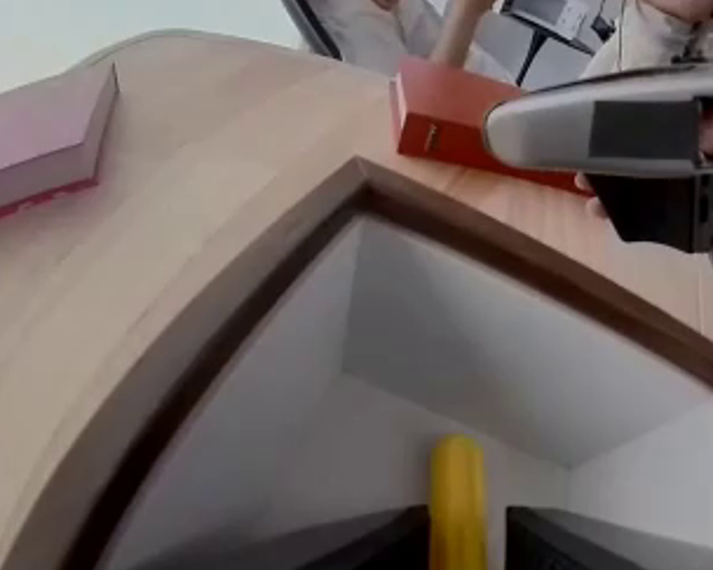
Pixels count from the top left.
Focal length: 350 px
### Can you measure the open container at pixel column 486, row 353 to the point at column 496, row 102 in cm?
I get 31.5 centimeters.

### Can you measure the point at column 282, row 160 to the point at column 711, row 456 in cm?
I get 28.1 centimeters.

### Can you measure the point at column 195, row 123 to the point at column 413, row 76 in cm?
I get 19.7 centimeters.

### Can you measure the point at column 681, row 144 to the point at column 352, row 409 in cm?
I get 15.5 centimeters.

